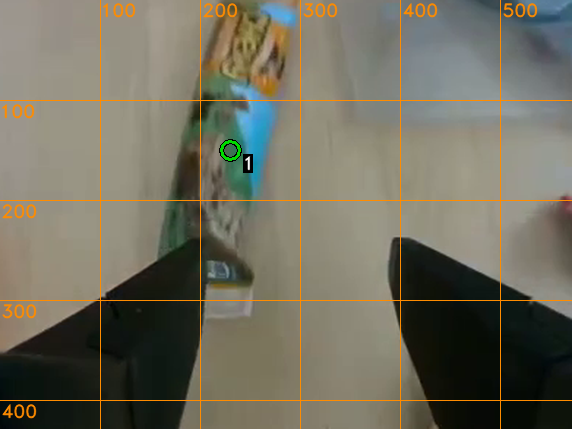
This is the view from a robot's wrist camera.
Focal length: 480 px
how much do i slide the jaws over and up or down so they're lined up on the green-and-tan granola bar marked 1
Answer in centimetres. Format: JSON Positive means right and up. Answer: {"right_cm": -1.4, "up_cm": 0.7}
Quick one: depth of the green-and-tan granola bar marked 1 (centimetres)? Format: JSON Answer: {"estimate_cm": 17.0}
